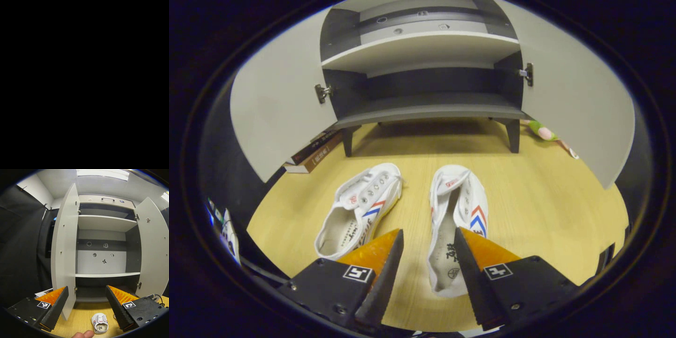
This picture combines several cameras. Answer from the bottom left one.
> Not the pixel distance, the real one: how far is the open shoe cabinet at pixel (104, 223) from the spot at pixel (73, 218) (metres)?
0.31 metres
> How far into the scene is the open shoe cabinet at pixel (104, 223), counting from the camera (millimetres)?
566 millimetres
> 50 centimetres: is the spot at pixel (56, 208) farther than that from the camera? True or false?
True
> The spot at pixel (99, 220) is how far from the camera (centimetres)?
53 centimetres
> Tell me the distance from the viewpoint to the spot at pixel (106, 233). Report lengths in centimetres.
70 centimetres
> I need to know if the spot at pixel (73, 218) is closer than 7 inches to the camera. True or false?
False
